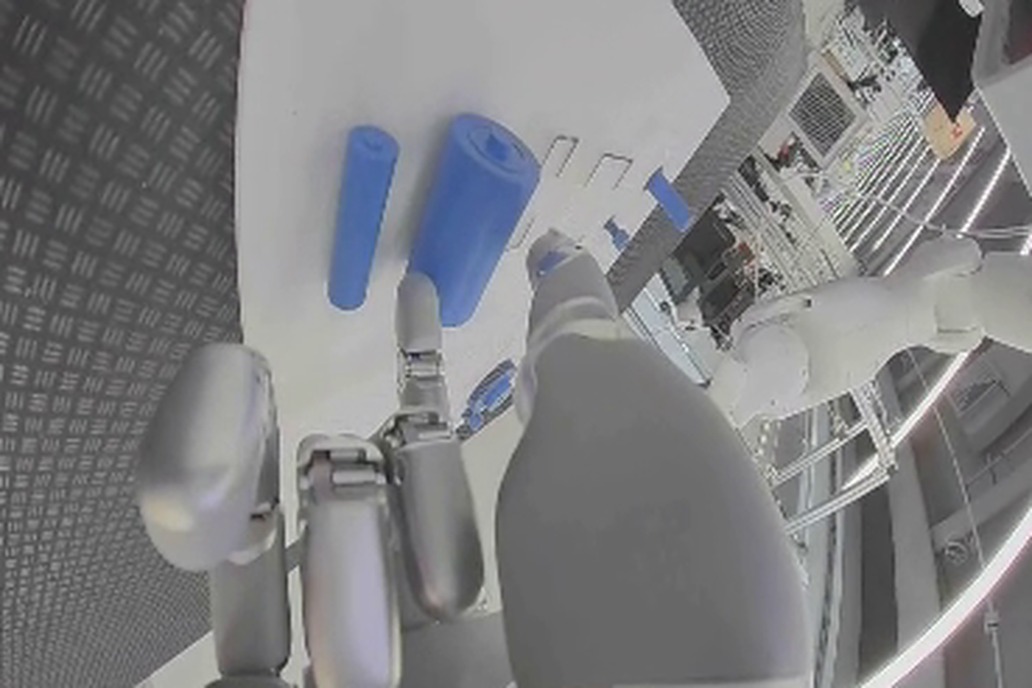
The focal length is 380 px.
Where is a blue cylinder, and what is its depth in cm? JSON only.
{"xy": [488, 177], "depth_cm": 10.5}
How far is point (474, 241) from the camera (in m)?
0.120
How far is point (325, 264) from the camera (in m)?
0.120
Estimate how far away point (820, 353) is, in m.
0.341
